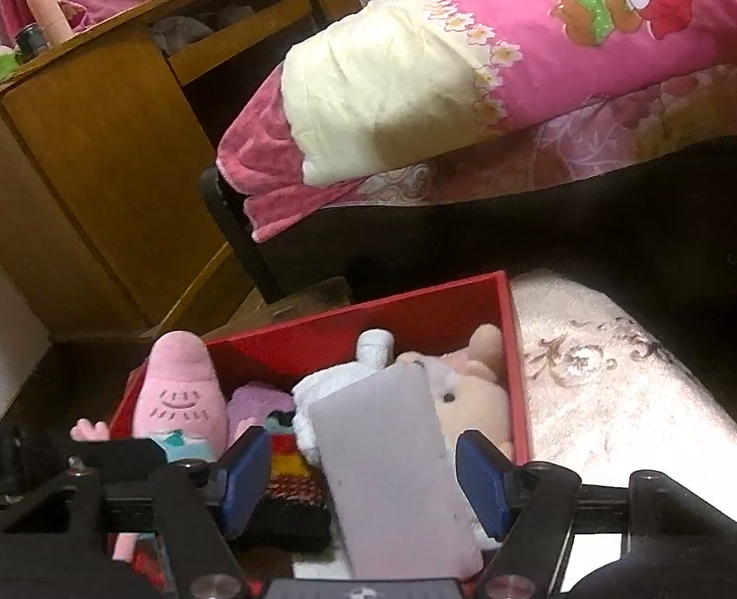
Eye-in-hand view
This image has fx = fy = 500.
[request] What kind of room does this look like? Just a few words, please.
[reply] Probably a bedroom
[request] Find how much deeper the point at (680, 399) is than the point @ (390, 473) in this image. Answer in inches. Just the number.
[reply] 1.4
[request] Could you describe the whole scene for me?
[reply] A red-sided box full of soft toys sits in front of the gripper, with a flat, pale grey rectangular object among them. Behind it are a wooden piece of furniture and what looks like a bed with pink and cream bedding. A pale, patterned fabric surface is on the right.
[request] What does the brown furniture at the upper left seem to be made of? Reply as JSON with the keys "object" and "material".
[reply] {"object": "brown furniture", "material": "wood"}
